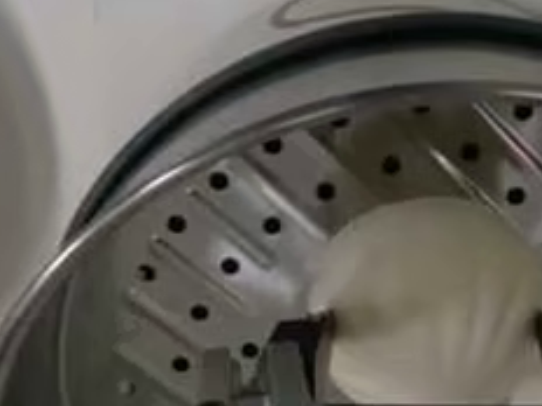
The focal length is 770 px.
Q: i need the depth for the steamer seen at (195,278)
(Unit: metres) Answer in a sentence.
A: The range from the camera to the steamer seen at (195,278) is 0.291 meters.
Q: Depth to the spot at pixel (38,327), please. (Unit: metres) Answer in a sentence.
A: The range from the camera to the spot at pixel (38,327) is 0.244 meters.
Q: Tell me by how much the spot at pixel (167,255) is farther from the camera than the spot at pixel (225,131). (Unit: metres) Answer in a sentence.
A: The front-to-back separation from the spot at pixel (225,131) back to the spot at pixel (167,255) is 0.085 meters.
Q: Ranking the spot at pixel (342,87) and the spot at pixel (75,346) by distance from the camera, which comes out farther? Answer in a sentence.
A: In this photo, of the spot at pixel (342,87) and the spot at pixel (75,346), the more distant one is the spot at pixel (75,346).
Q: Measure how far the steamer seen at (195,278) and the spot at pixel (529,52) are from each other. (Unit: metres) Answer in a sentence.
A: The real-world distance between the steamer seen at (195,278) and the spot at pixel (529,52) is approximately 0.148 meters.
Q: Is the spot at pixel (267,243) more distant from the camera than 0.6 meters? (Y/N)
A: N
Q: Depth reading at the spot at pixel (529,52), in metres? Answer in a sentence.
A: From where the picture was taken, the spot at pixel (529,52) is about 0.207 meters away.
